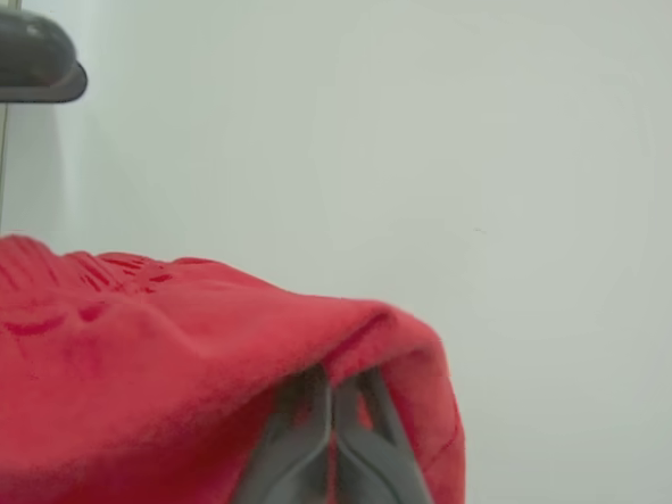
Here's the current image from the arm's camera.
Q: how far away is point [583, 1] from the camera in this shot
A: 546 millimeters
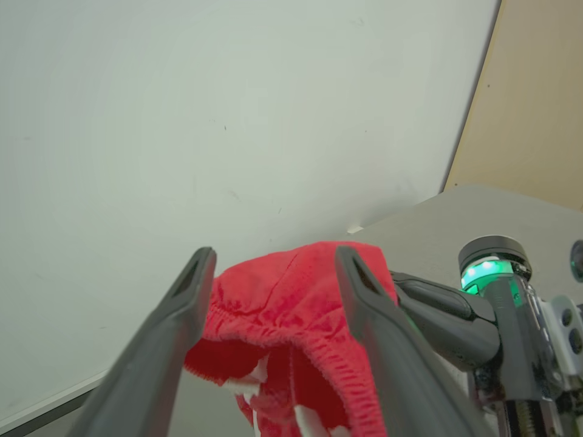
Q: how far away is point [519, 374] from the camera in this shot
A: 147 millimeters
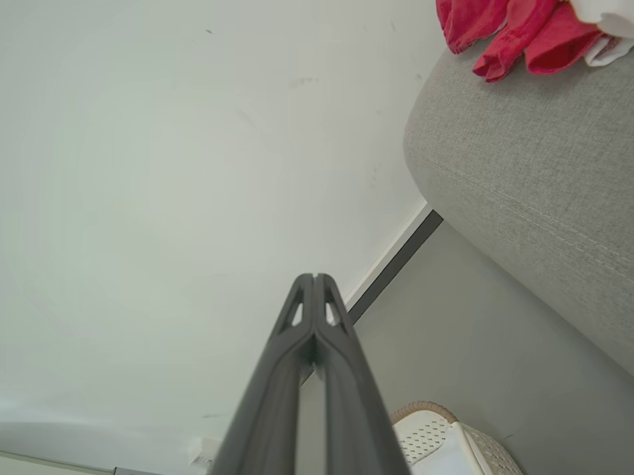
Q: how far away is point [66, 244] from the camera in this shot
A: 631 millimeters
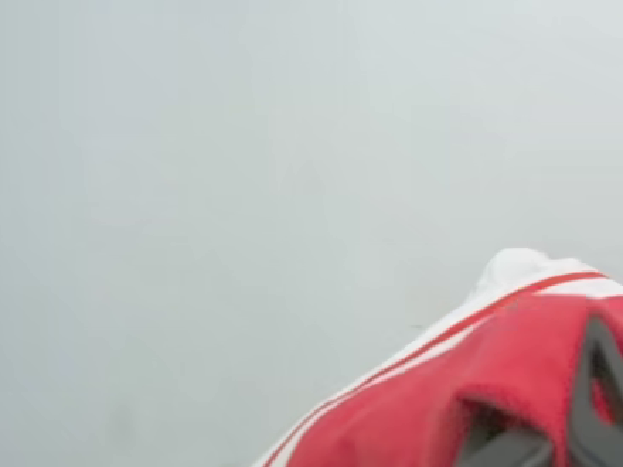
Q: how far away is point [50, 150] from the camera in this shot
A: 531 millimeters
